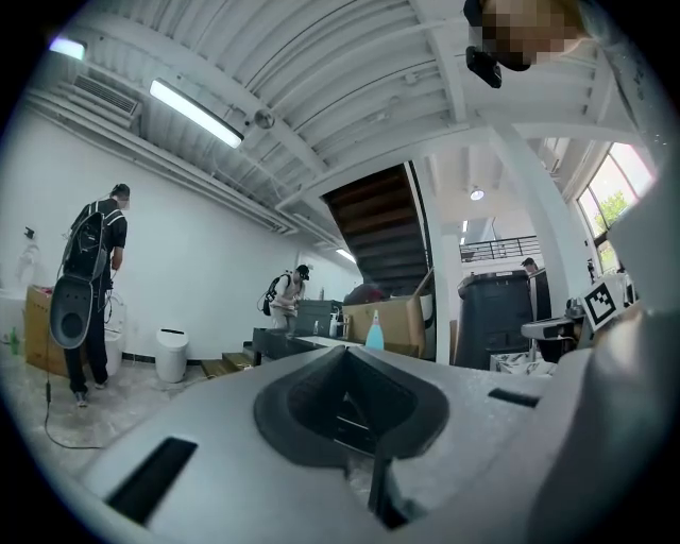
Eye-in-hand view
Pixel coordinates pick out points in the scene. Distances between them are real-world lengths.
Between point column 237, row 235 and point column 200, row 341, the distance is 5.8 ft.
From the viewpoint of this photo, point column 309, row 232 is 11.2 ft away.
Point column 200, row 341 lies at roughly 5.8 ft from the camera.
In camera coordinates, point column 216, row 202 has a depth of 6.9 ft.
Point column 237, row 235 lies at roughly 7.9 ft from the camera.
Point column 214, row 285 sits 6.7 ft from the camera.
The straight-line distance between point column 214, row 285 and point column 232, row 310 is 1.6 ft.
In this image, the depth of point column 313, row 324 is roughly 5.4 ft.
